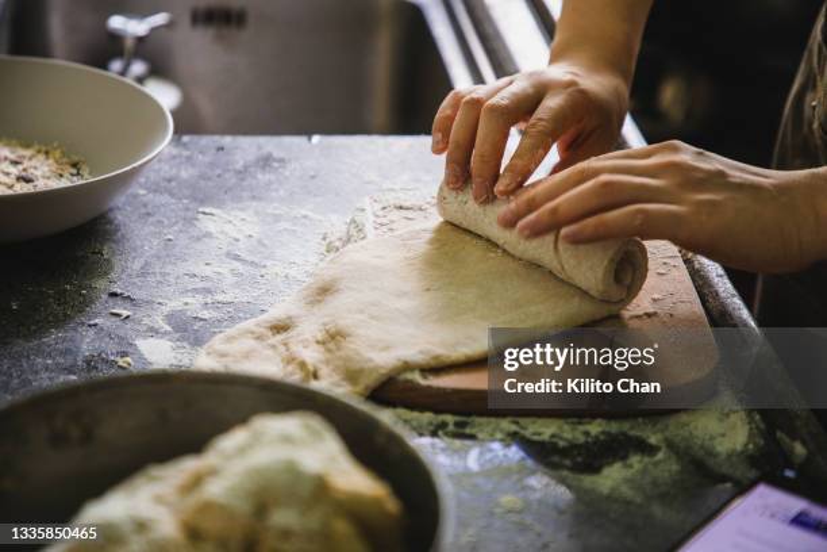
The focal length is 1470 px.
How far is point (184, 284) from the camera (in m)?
1.086
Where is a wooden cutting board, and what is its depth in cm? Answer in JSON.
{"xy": [639, 314], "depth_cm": 104.8}
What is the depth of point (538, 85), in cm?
115.2
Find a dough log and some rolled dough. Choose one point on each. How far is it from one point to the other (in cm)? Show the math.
Dough log: at (553, 252), depth ≈ 103.7 cm
Rolled dough: at (406, 310), depth ≈ 102.2 cm
Difference across the image ≈ 11.2 cm
Depth difference = 103.7 − 102.2 = 1.5 cm
Straight-line distance = √(difference across the image² + depth difference²) = √(11.2² + 1.5²) = 11.3 cm
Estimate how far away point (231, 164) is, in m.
1.277
